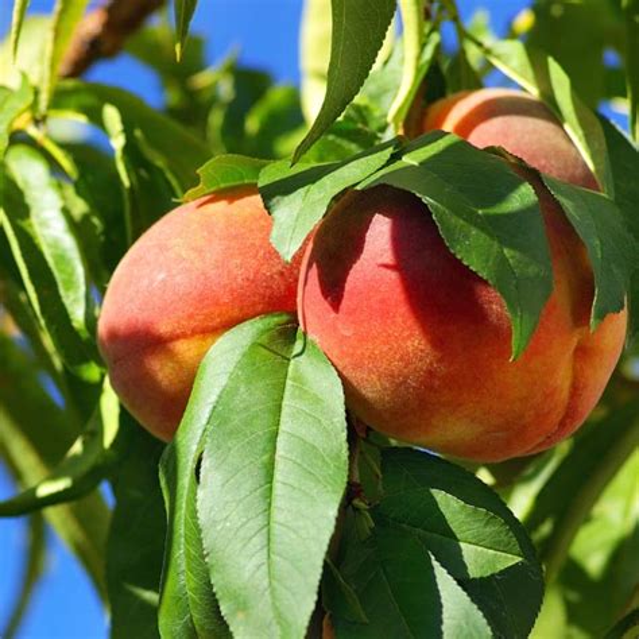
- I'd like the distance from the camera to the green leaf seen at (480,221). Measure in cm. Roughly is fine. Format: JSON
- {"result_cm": 49}
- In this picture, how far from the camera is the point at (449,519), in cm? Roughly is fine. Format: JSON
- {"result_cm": 51}
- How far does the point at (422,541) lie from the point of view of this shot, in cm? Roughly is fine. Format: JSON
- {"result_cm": 51}
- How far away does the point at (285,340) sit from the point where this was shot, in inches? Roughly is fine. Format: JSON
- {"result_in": 21}
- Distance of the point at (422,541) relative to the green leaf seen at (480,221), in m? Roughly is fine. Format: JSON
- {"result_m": 0.08}
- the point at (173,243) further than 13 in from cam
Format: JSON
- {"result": true}
